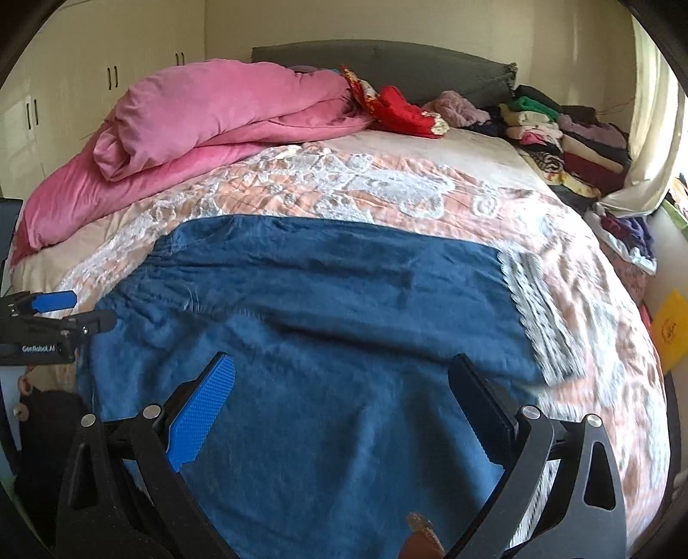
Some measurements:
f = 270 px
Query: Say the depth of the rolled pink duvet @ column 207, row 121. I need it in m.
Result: It's 0.419 metres away.
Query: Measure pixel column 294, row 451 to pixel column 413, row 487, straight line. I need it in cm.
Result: Best guess: 8.4 centimetres.
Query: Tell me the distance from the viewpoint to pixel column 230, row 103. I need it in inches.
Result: Depth: 17.2 inches.
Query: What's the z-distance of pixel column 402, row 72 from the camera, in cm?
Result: Approximately 140.9 centimetres.
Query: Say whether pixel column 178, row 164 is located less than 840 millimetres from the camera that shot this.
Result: yes
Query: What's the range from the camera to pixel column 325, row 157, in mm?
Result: Maybe 524 millimetres.
